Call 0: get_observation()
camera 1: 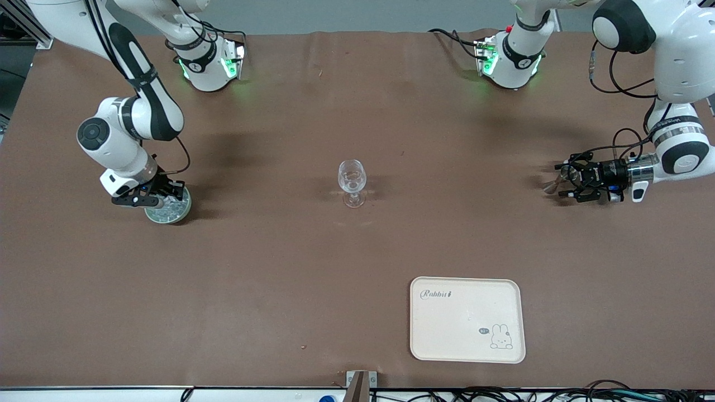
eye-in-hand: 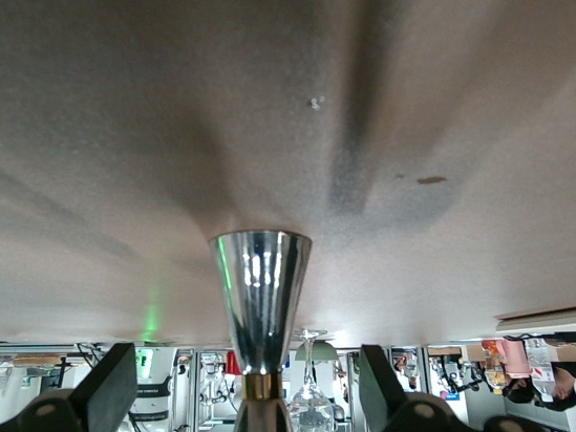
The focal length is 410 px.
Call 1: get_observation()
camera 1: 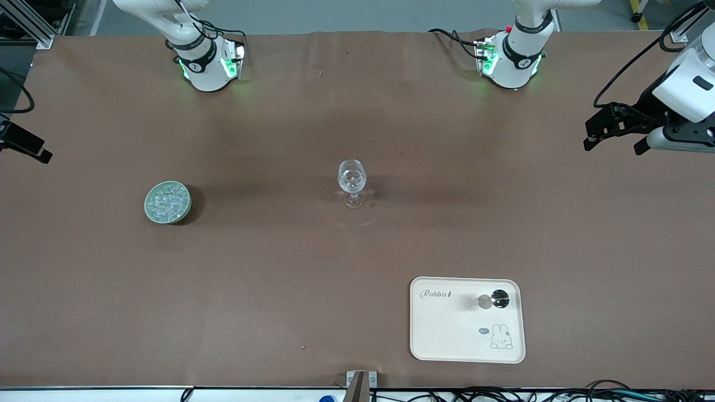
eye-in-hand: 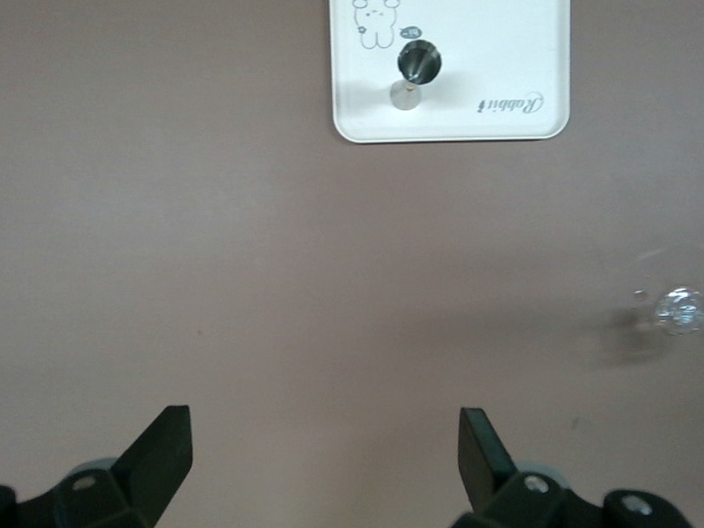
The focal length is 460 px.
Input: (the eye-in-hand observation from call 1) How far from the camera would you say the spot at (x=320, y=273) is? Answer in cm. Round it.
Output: Roughly 61 cm from the viewpoint.
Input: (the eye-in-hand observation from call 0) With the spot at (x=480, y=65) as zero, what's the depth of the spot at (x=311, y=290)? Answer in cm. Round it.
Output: Just about 21 cm.
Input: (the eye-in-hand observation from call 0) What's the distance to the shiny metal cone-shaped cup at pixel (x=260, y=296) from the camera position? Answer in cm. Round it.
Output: It's about 14 cm away.
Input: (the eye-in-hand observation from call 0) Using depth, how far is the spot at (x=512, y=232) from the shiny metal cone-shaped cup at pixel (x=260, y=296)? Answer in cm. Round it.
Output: Estimated: 9 cm.
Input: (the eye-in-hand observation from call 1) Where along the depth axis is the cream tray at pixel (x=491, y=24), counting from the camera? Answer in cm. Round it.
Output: Somewhere near 58 cm.
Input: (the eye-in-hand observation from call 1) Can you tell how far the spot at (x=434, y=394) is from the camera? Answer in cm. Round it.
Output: It's 63 cm away.
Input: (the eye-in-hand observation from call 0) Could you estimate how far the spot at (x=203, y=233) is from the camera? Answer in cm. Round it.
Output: Estimated at 14 cm.
